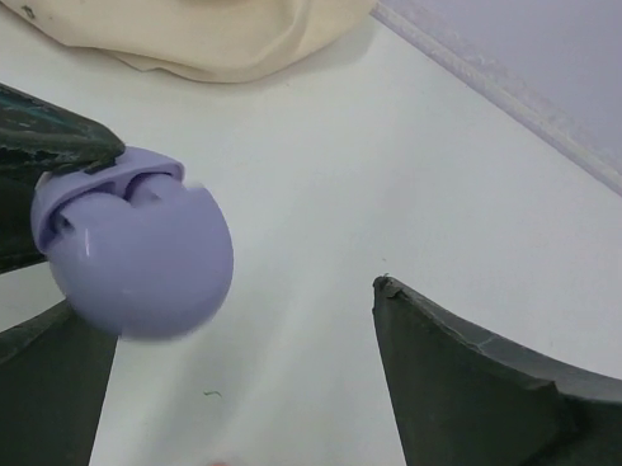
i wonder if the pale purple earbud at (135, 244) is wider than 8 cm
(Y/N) N.
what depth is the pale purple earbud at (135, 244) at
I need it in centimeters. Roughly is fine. Approximately 11 cm.
